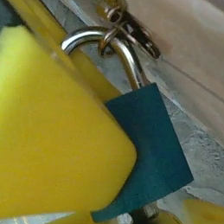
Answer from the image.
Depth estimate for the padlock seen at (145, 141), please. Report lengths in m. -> 0.073 m.
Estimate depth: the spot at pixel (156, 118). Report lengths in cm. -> 7.3 cm.
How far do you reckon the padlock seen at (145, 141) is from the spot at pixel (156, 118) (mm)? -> 5 mm.
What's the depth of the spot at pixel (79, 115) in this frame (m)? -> 0.058 m.
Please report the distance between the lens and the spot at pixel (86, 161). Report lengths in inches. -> 2.5 in.
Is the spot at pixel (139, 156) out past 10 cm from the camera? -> No.
